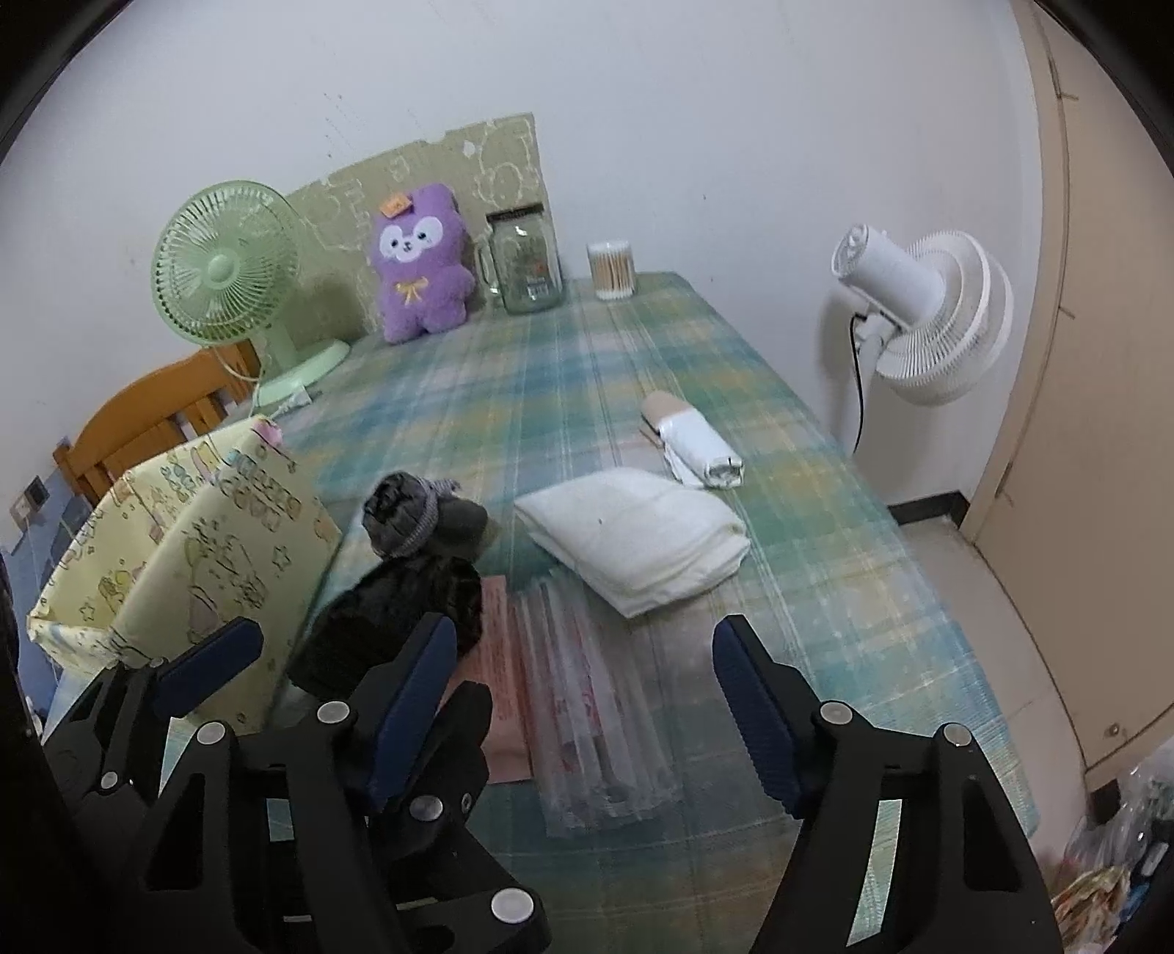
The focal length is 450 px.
Query: After spinning the image half a turn, is the green fan on the left-hand side?
Result: no
Query: If a tool sweeps the green fan rightward in the camera image, does the green fan get closer to the purple plush?
Result: yes
